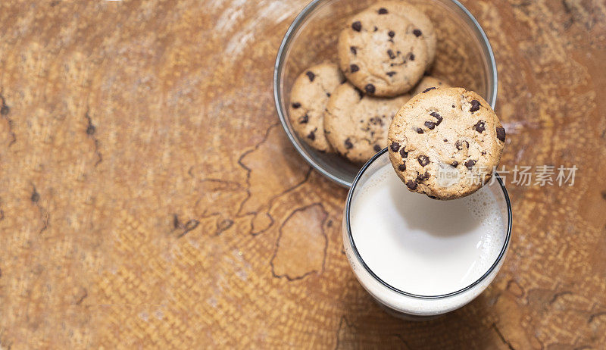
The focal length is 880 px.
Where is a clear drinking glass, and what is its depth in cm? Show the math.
Position in the image: (403, 297)
Endpoints: (344, 242), (495, 274)
Span in the image = sqrt((495 - 344)^2 + (274 - 242)^2) = 154 px
Physical span ≈ 7.7 cm
Depth = focal length * physical span / span in the image = 880 * 7.7 / 154 = 44.0 cm
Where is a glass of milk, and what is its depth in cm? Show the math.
Position in the image: (423, 242)
Endpoints: (344, 223), (501, 260)
Span in the image = sqrt((501 - 344)^2 + (260 - 223)^2) = 161 px
Physical span ≈ 8.3 cm
Depth = focal length * physical span / span in the image = 880 * 8.3 / 161 = 45.4 cm
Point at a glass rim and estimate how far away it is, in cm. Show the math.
Position in the image: (413, 295)
Endpoints: (345, 220), (504, 255)
Span in the image = sqrt((504 - 345)^2 + (255 - 220)^2) = 163 px
Physical span ≈ 8.0 cm
Depth = focal length * physical span / span in the image = 880 * 8.0 / 163 = 43.2 cm
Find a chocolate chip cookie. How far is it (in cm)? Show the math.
Position in the image: (445, 142)
Endpoints: (391, 160), (500, 123)
Span in the image = sqrt((500 - 391)^2 + (160 - 123)^2) = 115 px
Physical span ≈ 5.4 cm
Depth = focal length * physical span / span in the image = 880 * 5.4 / 115 = 41.3 cm
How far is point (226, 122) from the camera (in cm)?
52.9
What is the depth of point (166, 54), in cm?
53.2
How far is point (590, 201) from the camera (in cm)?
51.3
